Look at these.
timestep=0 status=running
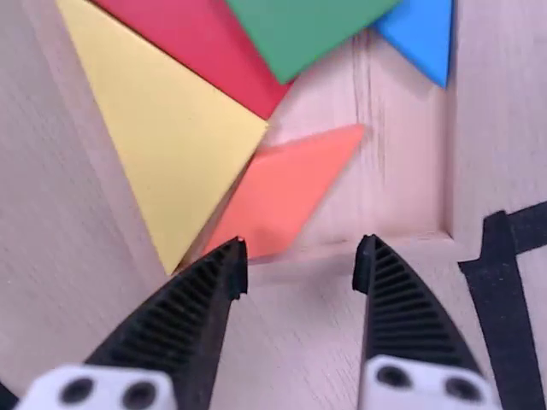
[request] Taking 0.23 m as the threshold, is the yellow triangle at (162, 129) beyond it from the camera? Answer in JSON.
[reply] {"result": false}
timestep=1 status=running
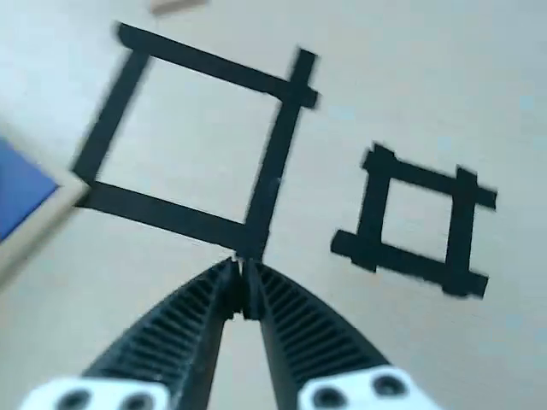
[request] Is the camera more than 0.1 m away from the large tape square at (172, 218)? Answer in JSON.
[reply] {"result": true}
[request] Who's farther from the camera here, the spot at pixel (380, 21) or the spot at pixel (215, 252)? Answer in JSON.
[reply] {"result": "spot at pixel (380, 21)"}
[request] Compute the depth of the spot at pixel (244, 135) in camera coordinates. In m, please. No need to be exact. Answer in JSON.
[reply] {"result_m": 0.27}
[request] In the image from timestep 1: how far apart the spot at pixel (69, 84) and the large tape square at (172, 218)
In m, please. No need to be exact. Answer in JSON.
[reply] {"result_m": 0.11}
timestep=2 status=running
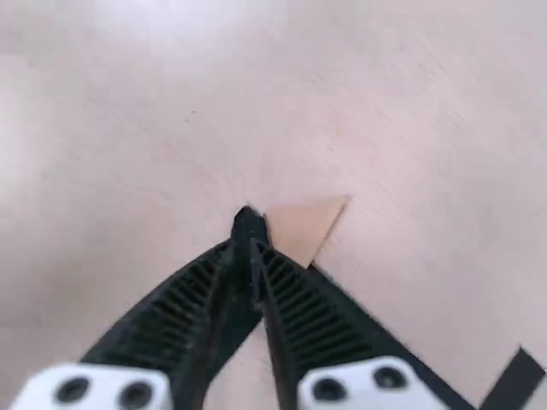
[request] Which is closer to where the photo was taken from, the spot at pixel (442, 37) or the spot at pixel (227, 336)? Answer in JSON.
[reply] {"result": "spot at pixel (227, 336)"}
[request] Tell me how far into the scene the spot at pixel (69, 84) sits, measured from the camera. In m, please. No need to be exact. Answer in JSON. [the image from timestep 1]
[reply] {"result_m": 0.26}
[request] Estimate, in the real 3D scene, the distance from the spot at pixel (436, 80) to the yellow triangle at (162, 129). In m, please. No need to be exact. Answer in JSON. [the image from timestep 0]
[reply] {"result_m": 0.08}
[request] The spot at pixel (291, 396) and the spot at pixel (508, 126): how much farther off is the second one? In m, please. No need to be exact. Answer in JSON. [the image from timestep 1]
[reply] {"result_m": 0.23}
